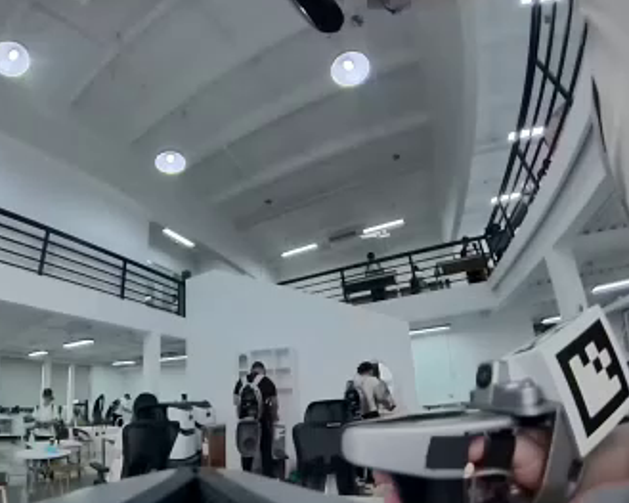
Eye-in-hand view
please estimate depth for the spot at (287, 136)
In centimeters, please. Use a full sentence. The estimated depth of the spot at (287, 136) from the camera is 633.3 centimeters.
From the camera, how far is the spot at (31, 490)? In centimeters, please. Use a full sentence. The spot at (31, 490) is at a depth of 140.3 centimeters.
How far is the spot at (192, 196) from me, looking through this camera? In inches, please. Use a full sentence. The z-distance from the camera to the spot at (192, 196) is 275.8 inches.
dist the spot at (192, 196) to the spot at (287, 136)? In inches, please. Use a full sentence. The spot at (192, 196) and the spot at (287, 136) are 108.4 inches apart.
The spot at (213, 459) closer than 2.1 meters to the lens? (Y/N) N.
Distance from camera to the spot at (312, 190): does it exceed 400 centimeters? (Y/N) Y.
